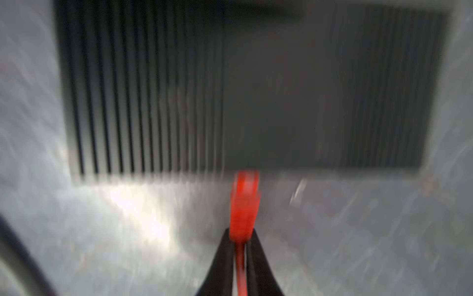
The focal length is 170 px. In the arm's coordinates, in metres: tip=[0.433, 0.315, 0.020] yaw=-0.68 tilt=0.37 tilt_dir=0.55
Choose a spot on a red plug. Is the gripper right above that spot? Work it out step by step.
Red plug: pixel (244, 202)
Going straight down, the gripper lands at: (237, 237)
Offset right in the image ≈ 0.004 m
Offset up in the image ≈ 0.022 m
Image right, in the arm's axes = (cos(yaw), sin(yaw)) = (cos(-0.68), sin(-0.68)) = (0.778, -0.629)
Image up, in the arm's axes = (-sin(yaw), cos(yaw)) = (0.629, 0.778)
Move = offset right × image right + offset up × image up = 0.004 × (0.778, -0.629) + 0.022 × (0.629, 0.778) = (0.017, 0.015) m
Target = tip + move = (0.433, 0.315) + (0.017, 0.015) = (0.450, 0.330) m
Length of the move = √(0.017² + 0.015²) = 0.023 m
Lined up (within 0.02 m)? 0.023 ≥ 0.02, so no
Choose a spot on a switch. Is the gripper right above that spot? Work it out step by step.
Switch: pixel (307, 89)
Going straight down, the gripper lands at: (237, 237)
Offset right in the image ≈ 0.037 m
Offset up in the image ≈ 0.076 m
Image right, in the arm's axes = (cos(yaw), sin(yaw)) = (cos(-0.68), sin(-0.68)) = (0.778, -0.629)
Image up, in the arm's axes = (-sin(yaw), cos(yaw)) = (0.629, 0.778)
Move = offset right × image right + offset up × image up = 0.037 × (0.778, -0.629) + 0.076 × (0.629, 0.778) = (0.077, 0.036) m
Target = tip + move = (0.433, 0.315) + (0.077, 0.036) = (0.510, 0.351) m
Length of the move = √(0.077² + 0.036²) = 0.085 m
Lined up (within 0.02 m)? 0.085 ≥ 0.02, so no
